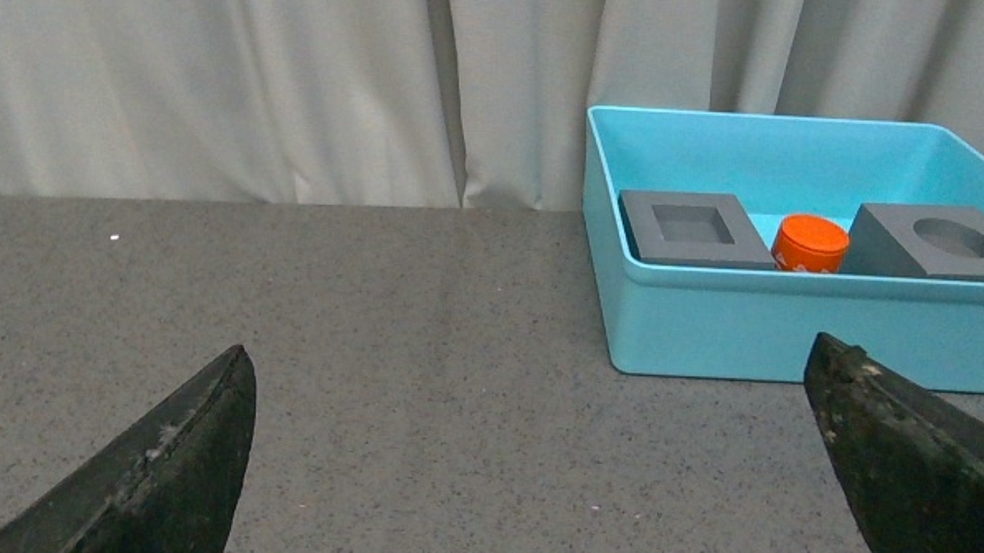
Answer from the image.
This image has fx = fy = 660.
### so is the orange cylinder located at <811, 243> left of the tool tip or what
No.

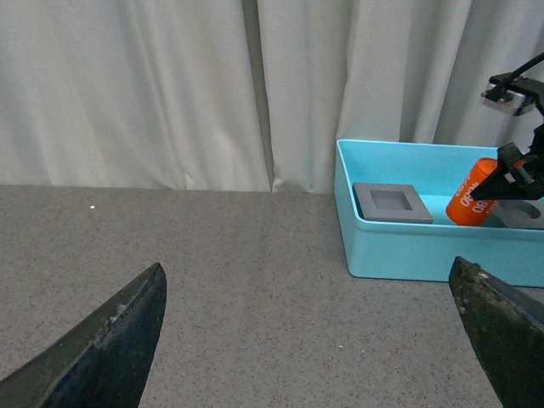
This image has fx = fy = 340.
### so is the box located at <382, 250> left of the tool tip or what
No.

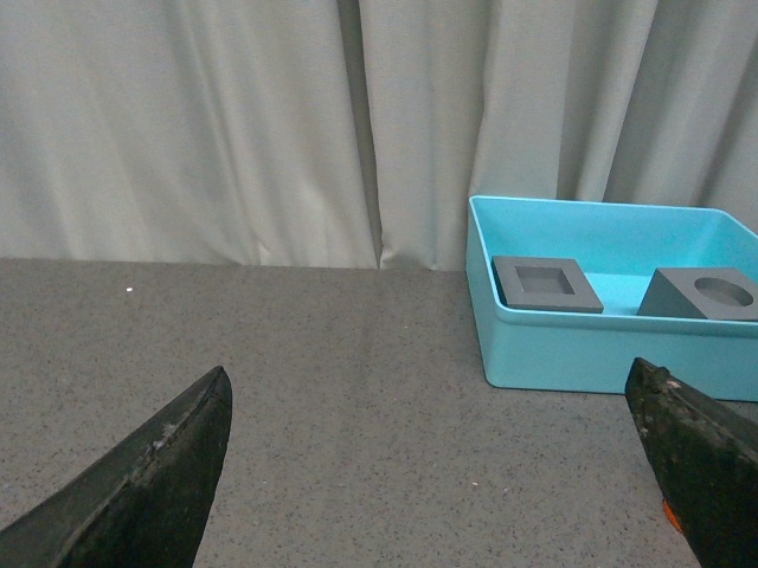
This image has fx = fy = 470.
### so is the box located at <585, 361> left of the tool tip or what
No.

